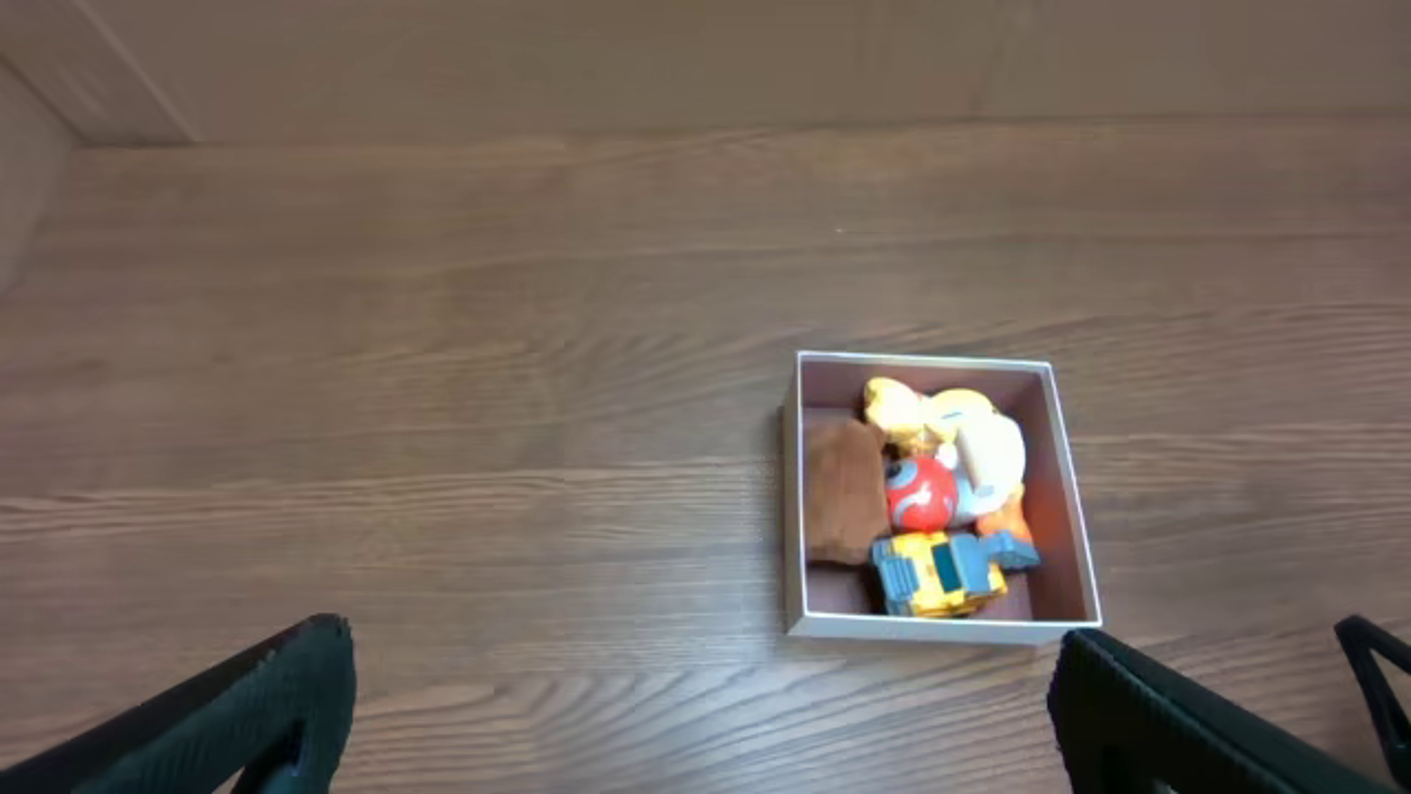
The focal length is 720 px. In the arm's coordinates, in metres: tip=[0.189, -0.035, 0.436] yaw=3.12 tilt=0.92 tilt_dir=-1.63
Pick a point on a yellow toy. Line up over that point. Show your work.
Yellow toy: pixel (938, 572)
Spot straight below the gripper: (670, 734)
Offset right in the image: about 0.172 m
Offset up in the image: about 0.097 m
Image right, in the arm's axes = (cos(yaw), sin(yaw)) = (cos(3.12), sin(3.12)) = (-1.000, 0.022)
Image up, in the arm's axes = (-sin(yaw), cos(yaw)) = (-0.022, -1.000)
Move = offset right * image right + offset up * image up = 0.172 * (-1.000, 0.022) + 0.097 * (-0.022, -1.000) = (-0.174, -0.093) m
New position = tip + move = (0.189, -0.035) + (-0.174, -0.093) = (0.015, -0.128) m
Length of the move = sqrt((-0.174)^2 + (-0.093)^2) = 0.197 m
Lined up before moving (within 0.02 m)? 0.197 >= 0.02, so no
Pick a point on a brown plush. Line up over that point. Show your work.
Brown plush: pixel (845, 495)
Spot straight below the gripper: (670, 734)
Offset right in the image: about 0.113 m
Offset up in the image: about 0.147 m
Image right, in the arm's axes = (cos(yaw), sin(yaw)) = (cos(3.12), sin(3.12)) = (-1.000, 0.022)
Image up, in the arm's axes = (-sin(yaw), cos(yaw)) = (-0.022, -1.000)
Move = offset right * image right + offset up * image up = 0.113 * (-1.000, 0.022) + 0.147 * (-0.022, -1.000) = (-0.116, -0.145) m
New position = tip + move = (0.189, -0.035) + (-0.116, -0.145) = (0.073, -0.180) m
Length of the move = sqrt((-0.116)^2 + (-0.145)^2) = 0.186 m
Lined up before moving (within 0.02 m)? 0.186 >= 0.02, so no
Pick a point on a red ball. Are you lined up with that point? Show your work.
Red ball: pixel (922, 495)
Spot straight below the gripper: (670, 734)
Offset right in the image: about 0.171 m
Offset up in the image: about 0.153 m
Image right, in the arm's axes = (cos(yaw), sin(yaw)) = (cos(3.12), sin(3.12)) = (-1.000, 0.022)
Image up, in the arm's axes = (-sin(yaw), cos(yaw)) = (-0.022, -1.000)
Move = offset right * image right + offset up * image up = 0.171 * (-1.000, 0.022) + 0.153 * (-0.022, -1.000) = (-0.174, -0.149) m
New position = tip + move = (0.189, -0.035) + (-0.174, -0.149) = (0.015, -0.184) m
Length of the move = sqrt((-0.174)^2 + (-0.149)^2) = 0.229 m
Lined up (within 0.02 m)? 0.229 >= 0.02, so no
